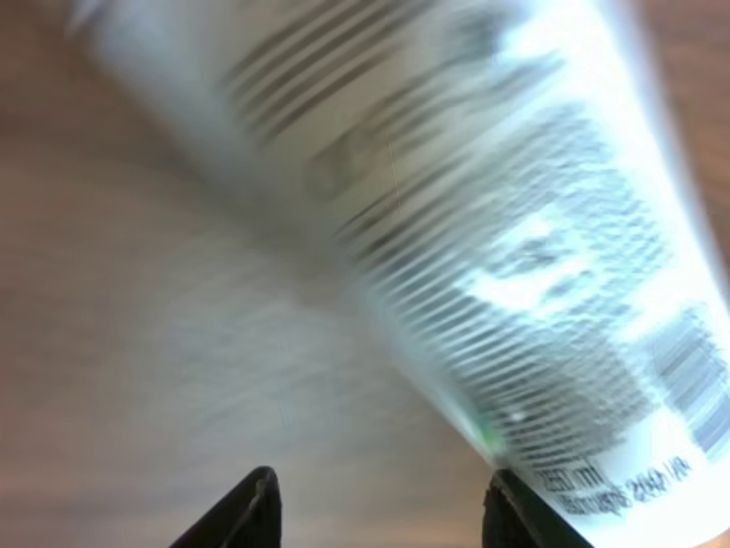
> if the hand moves 0.04 m straight ahead, does it still fall short of the barcode at <683, 354>
Return JSON.
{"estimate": false}
> Does the barcode at <683, 354> appear on the left or right relative to the tool tip? Return JSON.
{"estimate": "right"}
> How much should the hand move up or down, in its own frame, to line up with the barcode at <683, 354> (meters)? Return JSON. Positive means up.
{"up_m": 0.014}
